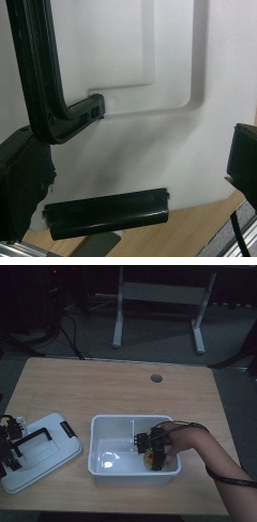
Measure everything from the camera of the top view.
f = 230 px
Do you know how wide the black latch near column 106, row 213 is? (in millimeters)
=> approx. 20 millimeters
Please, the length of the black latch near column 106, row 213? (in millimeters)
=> approx. 70 millimeters
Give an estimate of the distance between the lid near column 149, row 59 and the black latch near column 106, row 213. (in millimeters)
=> approx. 89 millimeters
